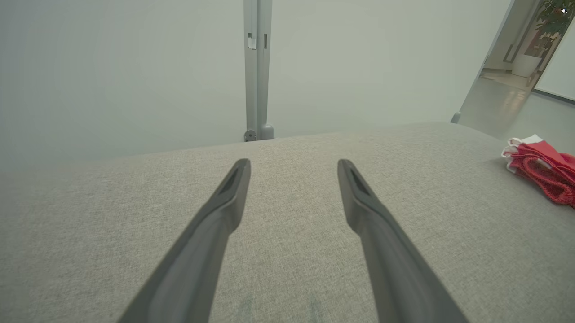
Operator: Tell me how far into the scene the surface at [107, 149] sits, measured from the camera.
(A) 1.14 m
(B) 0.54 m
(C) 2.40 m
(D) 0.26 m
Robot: (B) 0.54 m
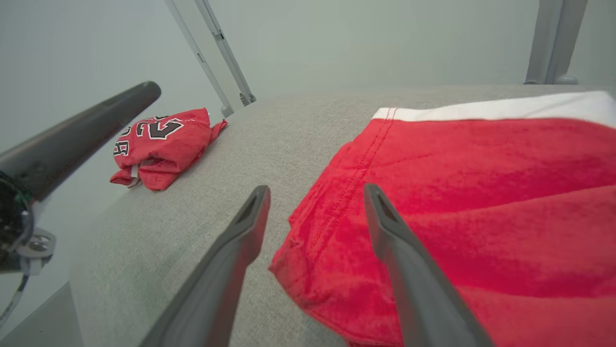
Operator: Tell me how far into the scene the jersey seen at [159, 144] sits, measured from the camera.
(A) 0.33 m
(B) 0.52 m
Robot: (A) 0.33 m
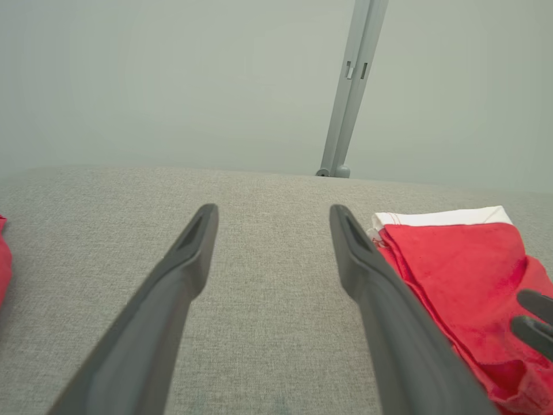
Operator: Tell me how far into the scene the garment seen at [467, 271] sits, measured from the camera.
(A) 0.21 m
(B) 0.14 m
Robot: (A) 0.21 m
